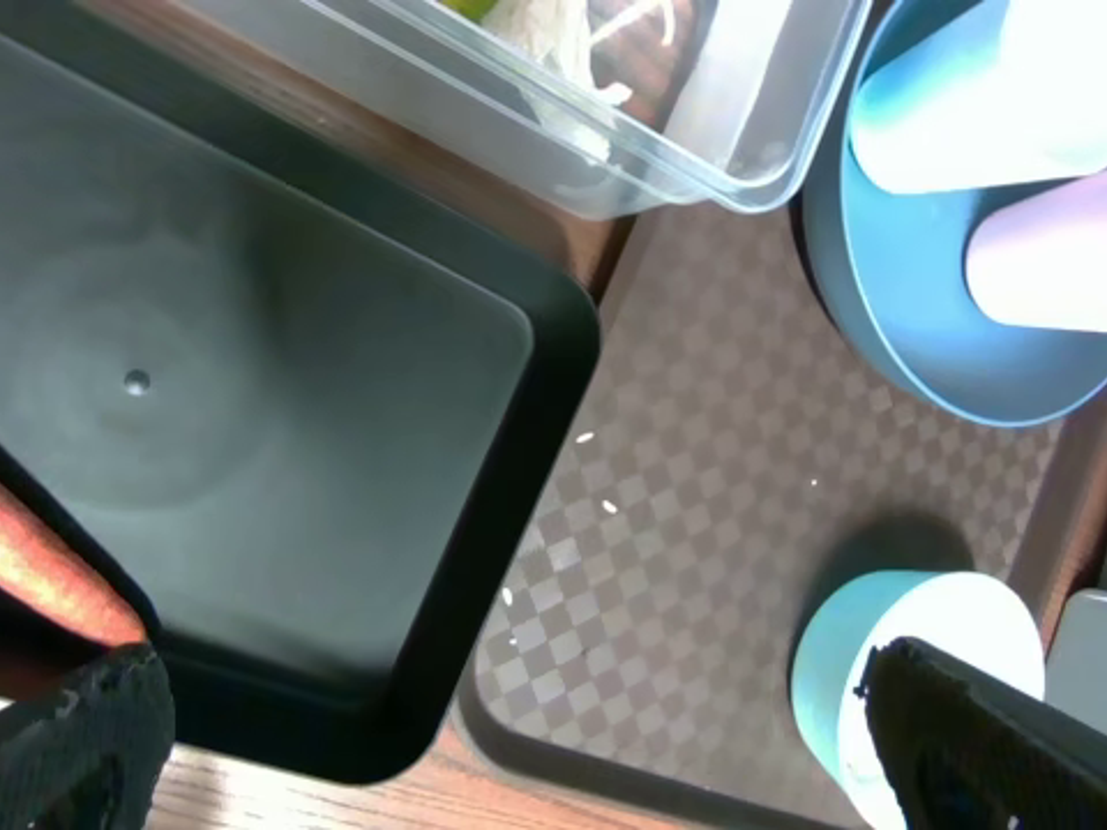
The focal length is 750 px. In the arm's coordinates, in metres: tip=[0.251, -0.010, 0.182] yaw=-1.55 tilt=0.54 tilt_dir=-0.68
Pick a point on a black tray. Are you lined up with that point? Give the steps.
Black tray: pixel (254, 365)
Where the gripper would land: (321, 480)
Offset right in the picture ≈ -0.023 m
Offset up in the picture ≈ 0.041 m
Picture right, in the arm's axes = (cos(yaw), sin(yaw)) = (cos(-1.55), sin(-1.55)) = (0.021, -1.000)
Picture up, in the arm's axes = (-sin(yaw), cos(yaw)) = (1.000, 0.021)
Move = offset right × picture right + offset up × picture up = -0.023 × (0.021, -1.000) + 0.041 × (1.000, 0.021) = (0.041, 0.024) m
Target = tip + move = (0.251, -0.010) + (0.041, 0.024) = (0.292, 0.014) m
Distance to move = √(0.041² + 0.024²) = 0.048 m
Lined up (within 0.02 m)? 0.048 ≥ 0.02, so no
